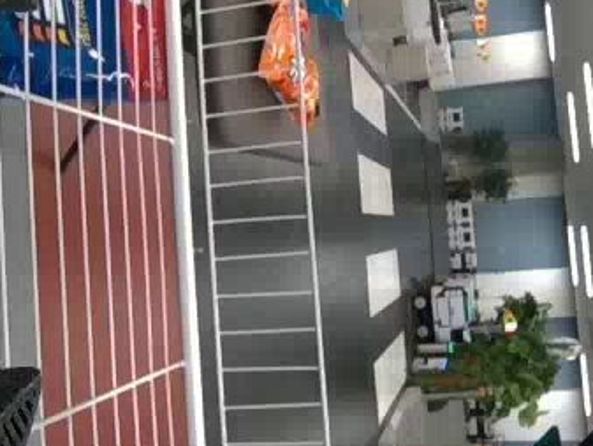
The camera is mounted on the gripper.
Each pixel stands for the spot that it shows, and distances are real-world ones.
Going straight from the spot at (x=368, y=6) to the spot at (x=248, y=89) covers 210.8 inches.
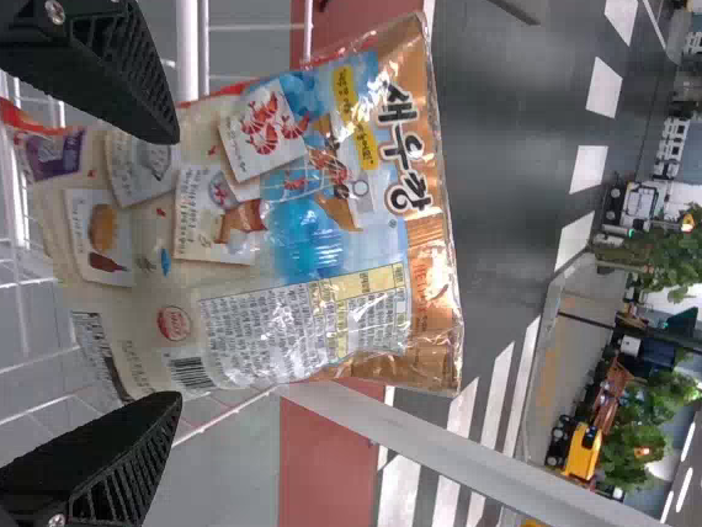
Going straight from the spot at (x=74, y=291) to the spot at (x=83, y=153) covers 2.4 inches.
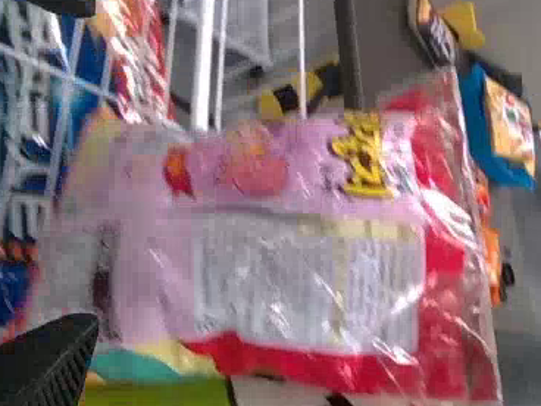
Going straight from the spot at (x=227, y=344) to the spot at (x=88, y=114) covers 8.3 inches.
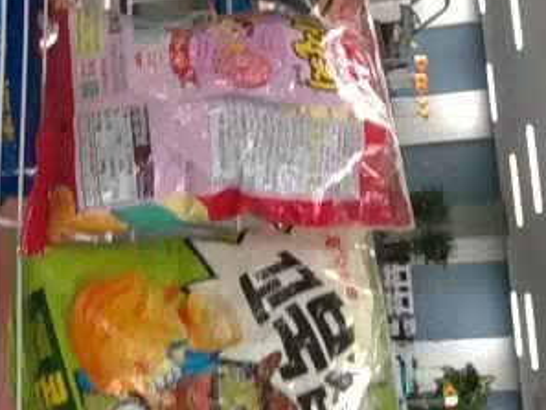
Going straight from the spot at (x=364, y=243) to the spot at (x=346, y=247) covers 0.6 inches.
